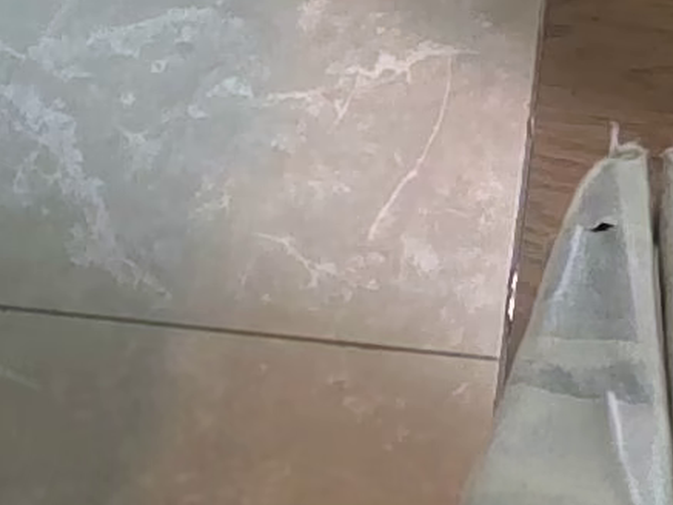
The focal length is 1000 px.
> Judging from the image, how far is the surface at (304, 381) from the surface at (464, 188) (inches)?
7.0
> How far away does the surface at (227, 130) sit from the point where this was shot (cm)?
78.1
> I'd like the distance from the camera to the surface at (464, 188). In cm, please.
73.4
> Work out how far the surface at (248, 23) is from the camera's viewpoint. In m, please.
0.808
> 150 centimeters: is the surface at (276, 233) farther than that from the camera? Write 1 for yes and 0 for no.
0
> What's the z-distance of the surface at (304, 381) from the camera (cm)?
70.9
